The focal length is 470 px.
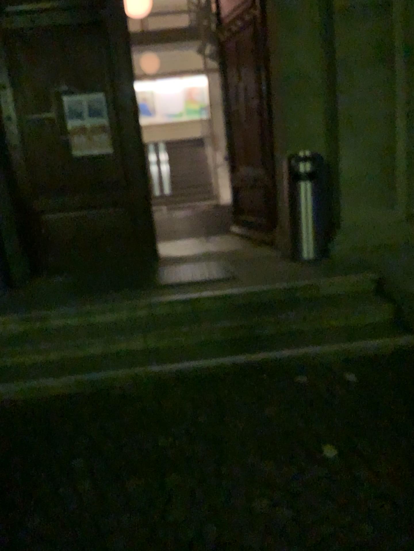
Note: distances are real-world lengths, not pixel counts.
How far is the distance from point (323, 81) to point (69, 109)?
2651 millimetres

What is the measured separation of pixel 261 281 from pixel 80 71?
293 centimetres

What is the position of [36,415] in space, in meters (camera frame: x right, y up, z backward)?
(-1.09, -0.94, -3.02)

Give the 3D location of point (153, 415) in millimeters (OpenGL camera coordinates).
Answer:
(-332, -916, -2932)

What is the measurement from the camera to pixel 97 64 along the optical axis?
4.90 metres

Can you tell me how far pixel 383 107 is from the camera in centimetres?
449

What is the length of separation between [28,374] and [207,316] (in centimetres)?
144

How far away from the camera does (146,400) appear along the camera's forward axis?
311 centimetres

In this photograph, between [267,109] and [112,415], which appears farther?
[267,109]

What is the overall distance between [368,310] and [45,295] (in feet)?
9.47

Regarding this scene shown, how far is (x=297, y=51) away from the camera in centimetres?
461

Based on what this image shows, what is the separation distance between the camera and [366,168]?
4582 millimetres

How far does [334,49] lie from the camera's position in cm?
448

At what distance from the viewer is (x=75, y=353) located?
11.8ft

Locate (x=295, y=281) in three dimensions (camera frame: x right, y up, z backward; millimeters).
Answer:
(801, -112, -4195)

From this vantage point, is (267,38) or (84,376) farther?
(267,38)

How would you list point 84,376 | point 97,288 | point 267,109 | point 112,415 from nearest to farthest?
1. point 112,415
2. point 84,376
3. point 97,288
4. point 267,109

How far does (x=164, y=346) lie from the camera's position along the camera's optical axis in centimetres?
360

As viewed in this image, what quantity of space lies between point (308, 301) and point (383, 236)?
4.04ft

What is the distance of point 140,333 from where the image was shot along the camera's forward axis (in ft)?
12.1

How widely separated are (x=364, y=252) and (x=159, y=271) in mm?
2032

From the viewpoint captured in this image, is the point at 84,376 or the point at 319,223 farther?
the point at 319,223

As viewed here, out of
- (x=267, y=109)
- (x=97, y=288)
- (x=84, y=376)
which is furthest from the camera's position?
(x=267, y=109)
